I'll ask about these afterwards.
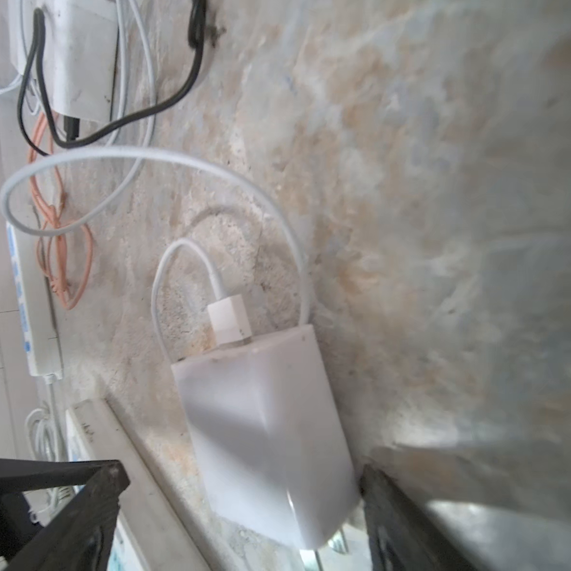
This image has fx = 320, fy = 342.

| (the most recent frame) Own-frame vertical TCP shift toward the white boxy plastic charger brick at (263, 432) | Up. |
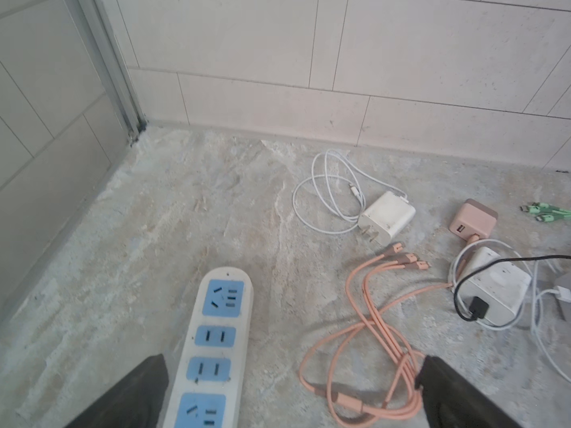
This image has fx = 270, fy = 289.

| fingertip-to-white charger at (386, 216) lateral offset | 0.120 m right. |
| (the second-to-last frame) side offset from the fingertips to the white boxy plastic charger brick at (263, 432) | 0.008 m right. |
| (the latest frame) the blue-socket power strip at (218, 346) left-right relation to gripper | Left. |
